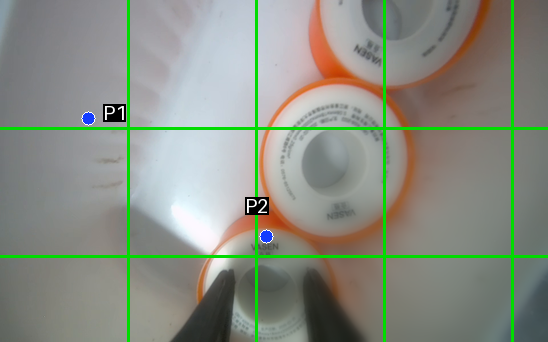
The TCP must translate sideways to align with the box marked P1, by 3.3 inches left.
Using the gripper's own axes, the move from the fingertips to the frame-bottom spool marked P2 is 0.1 inches left, 0.7 inches up and 0.4 inches forward.
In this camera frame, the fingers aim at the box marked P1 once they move up.
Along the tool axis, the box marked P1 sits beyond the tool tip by 1.0 inches.
